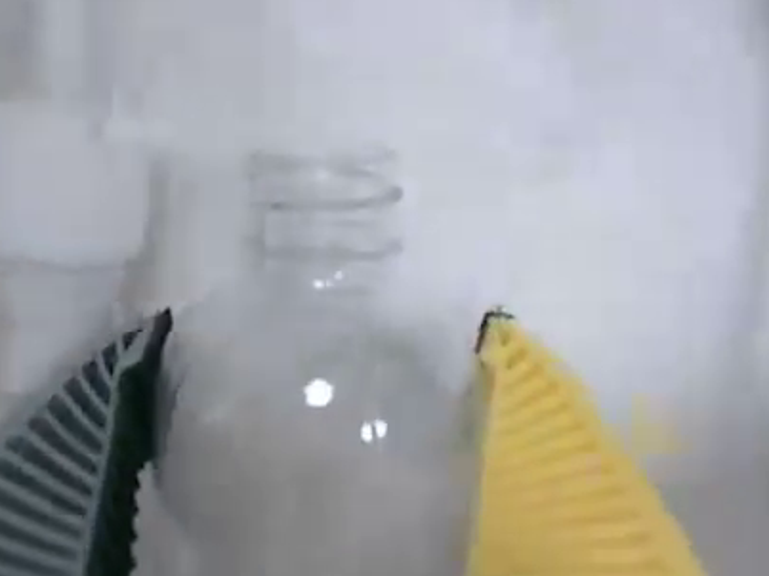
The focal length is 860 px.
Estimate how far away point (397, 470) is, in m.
0.108
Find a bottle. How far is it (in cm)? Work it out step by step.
Location: (313, 456)
Opposite edges: (163, 410), (464, 410)
Size in pixels = 464 − 163 = 301 px
Real size ≈ 3.9 cm
Distance = focal length × real size / size in pixels = 860 × 3.9 / 301 = 11.1 cm
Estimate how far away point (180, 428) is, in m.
0.110
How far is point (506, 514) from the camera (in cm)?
9.1
